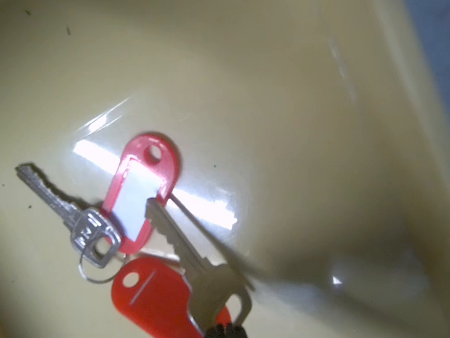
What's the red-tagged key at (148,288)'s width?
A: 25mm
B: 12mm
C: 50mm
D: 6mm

A: 25mm

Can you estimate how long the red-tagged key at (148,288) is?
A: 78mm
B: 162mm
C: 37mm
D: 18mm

C: 37mm

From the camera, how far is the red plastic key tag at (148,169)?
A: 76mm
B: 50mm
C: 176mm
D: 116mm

D: 116mm

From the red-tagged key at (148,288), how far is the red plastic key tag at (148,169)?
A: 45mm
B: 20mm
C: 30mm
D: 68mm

A: 45mm

